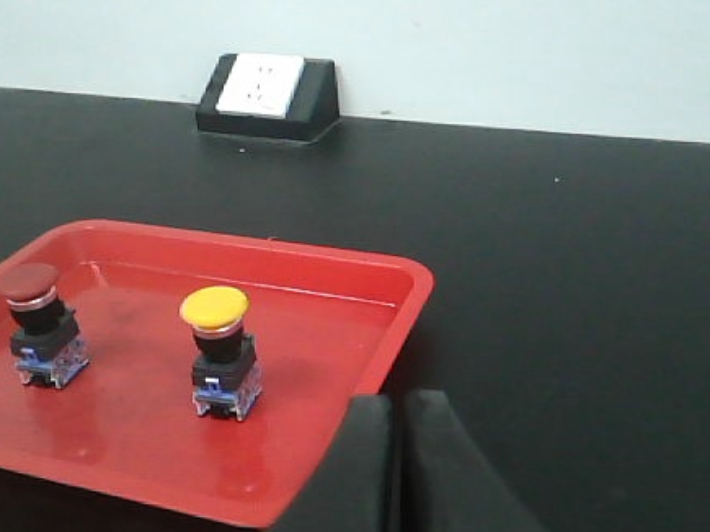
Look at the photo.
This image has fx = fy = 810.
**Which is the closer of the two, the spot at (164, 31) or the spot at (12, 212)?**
spot at (12, 212)

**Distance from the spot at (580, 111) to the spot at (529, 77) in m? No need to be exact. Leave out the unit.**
0.07

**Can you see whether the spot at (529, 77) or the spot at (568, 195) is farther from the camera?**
spot at (529, 77)

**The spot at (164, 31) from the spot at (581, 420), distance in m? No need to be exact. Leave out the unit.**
0.75

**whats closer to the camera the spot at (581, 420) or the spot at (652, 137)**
spot at (581, 420)

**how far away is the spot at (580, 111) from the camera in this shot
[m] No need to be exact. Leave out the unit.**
0.87

